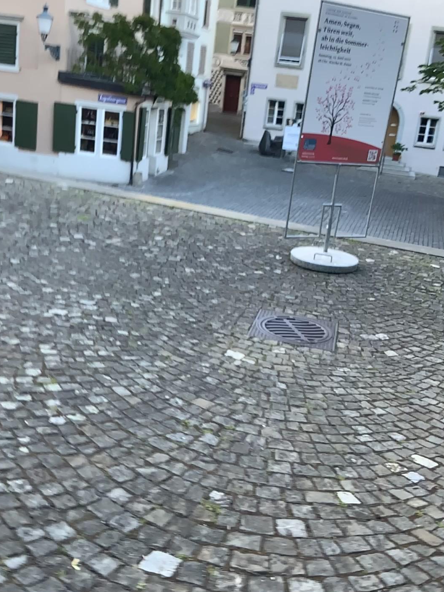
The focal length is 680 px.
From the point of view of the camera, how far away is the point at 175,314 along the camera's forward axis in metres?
4.46

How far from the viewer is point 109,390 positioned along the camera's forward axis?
124 inches

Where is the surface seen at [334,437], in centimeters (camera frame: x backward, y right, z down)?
(-301, 49, 62)

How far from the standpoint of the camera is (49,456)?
2.50 meters

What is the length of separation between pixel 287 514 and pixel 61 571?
2.60 ft

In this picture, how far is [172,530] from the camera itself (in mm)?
2187

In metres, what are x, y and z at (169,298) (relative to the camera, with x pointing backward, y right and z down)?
(-4.77, -0.36, 0.02)

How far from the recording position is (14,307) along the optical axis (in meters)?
4.10

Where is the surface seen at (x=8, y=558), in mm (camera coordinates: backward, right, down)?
(-1934, -592, 726)

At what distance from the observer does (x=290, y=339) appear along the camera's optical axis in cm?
430

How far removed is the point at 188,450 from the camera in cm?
271

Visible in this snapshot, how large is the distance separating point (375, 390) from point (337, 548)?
1.55m

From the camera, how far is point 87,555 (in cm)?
200

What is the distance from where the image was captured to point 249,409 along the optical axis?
3196 millimetres
